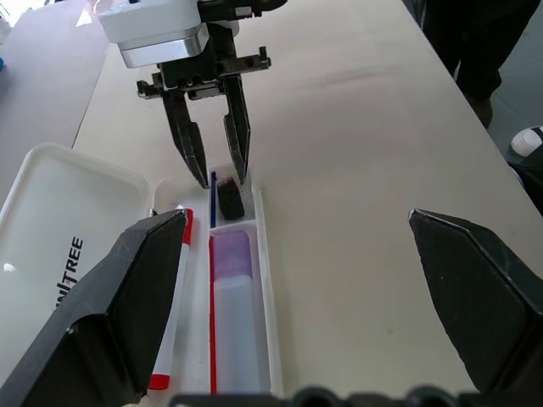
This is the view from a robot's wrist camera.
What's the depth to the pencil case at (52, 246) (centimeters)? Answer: Roughly 21.2 centimeters.
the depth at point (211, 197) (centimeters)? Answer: Roughly 27.4 centimeters.
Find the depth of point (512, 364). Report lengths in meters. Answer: Roughly 0.063 meters.
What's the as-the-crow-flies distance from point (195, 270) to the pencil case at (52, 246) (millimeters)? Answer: Roughly 94 millimeters.
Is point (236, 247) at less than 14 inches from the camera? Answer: Yes.
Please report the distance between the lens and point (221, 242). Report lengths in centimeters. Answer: Roughly 24.4 centimeters.
